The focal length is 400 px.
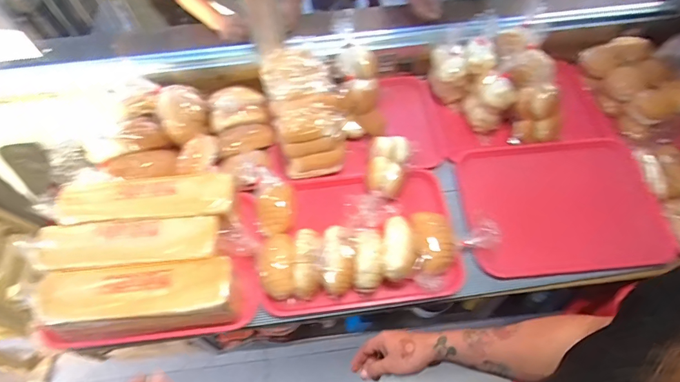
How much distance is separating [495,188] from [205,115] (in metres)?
0.75

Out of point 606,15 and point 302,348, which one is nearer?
point 606,15

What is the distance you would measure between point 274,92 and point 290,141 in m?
0.12

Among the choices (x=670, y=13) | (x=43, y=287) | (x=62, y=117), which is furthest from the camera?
(x=62, y=117)

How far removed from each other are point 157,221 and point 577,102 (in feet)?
3.24

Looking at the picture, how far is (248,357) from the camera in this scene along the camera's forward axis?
142.8 centimetres

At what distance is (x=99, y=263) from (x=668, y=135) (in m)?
1.24

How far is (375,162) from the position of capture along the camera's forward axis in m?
0.90

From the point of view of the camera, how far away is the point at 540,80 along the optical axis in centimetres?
87.7

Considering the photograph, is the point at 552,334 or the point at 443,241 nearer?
the point at 552,334

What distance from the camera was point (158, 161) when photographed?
0.91 m

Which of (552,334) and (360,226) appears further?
(360,226)

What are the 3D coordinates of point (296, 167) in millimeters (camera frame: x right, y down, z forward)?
(-99, -54, 924)

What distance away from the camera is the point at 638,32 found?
98.1 cm

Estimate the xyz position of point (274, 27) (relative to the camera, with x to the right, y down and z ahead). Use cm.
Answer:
(-15.6, -39.2, 97.5)

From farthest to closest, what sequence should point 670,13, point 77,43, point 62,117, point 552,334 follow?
1. point 77,43
2. point 62,117
3. point 670,13
4. point 552,334

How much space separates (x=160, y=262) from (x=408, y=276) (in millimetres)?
462

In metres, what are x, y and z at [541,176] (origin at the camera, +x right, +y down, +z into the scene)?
(0.499, -0.036, 0.992)

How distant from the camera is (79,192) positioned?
2.692 feet

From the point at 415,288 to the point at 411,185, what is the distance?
230mm

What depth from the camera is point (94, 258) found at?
77.1 centimetres

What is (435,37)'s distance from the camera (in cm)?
98.4

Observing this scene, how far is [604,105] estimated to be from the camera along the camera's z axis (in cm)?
98.3
